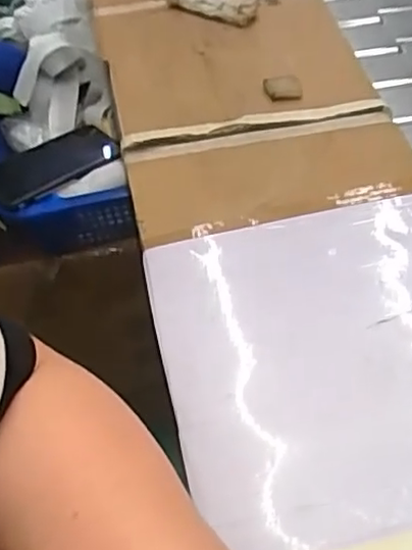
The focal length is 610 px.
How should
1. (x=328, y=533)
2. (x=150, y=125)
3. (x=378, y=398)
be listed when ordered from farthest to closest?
(x=150, y=125) > (x=378, y=398) > (x=328, y=533)

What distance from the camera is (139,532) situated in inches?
9.60

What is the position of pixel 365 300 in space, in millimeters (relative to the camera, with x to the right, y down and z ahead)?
(118, 19, 437)

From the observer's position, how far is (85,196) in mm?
768

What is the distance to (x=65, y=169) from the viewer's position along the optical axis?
0.79 meters

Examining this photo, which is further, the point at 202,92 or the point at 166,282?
the point at 202,92

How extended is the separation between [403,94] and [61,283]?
50.4 cm

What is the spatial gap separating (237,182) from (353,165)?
0.334ft

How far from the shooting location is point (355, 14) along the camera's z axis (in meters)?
0.81

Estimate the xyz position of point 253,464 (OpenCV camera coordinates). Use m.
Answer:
(0.030, 0.120, 0.370)

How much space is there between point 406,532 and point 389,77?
1.762 ft

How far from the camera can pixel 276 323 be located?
43.7 centimetres

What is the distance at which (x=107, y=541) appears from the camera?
242 millimetres

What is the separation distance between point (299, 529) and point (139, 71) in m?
0.48

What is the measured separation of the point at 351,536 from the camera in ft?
1.07

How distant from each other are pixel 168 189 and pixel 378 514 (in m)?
0.32

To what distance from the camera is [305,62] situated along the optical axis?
64.7 cm

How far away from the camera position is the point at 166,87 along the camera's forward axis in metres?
0.63

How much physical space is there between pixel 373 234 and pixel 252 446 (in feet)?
0.66

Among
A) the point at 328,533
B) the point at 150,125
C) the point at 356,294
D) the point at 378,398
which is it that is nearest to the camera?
the point at 328,533

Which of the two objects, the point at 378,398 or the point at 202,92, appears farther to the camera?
the point at 202,92

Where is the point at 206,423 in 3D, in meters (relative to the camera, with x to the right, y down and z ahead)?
(0.001, 0.099, 0.395)

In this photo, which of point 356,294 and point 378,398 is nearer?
point 378,398
